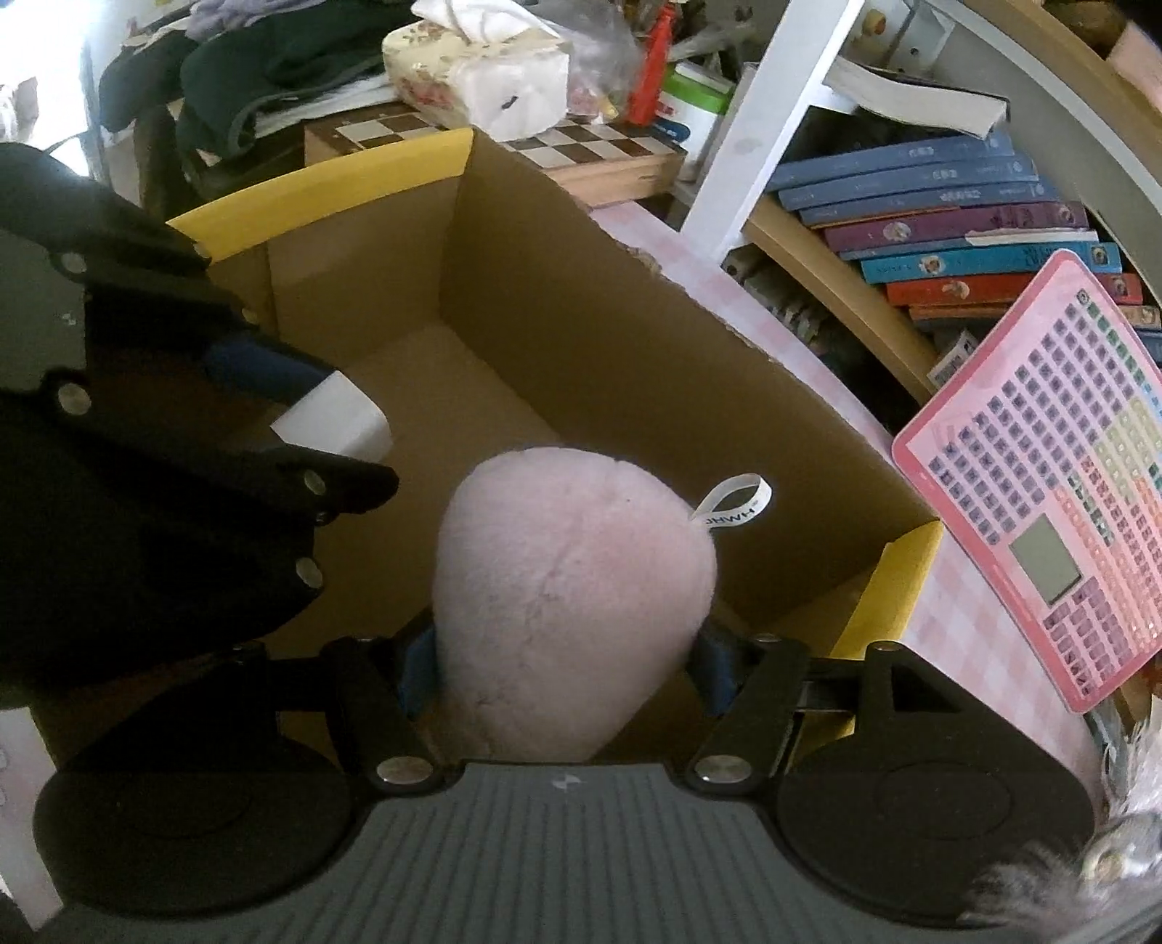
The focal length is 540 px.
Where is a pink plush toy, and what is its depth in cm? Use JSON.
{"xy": [574, 596], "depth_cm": 10.6}
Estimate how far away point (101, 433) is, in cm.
6.5
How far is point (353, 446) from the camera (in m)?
0.147
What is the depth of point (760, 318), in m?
0.372
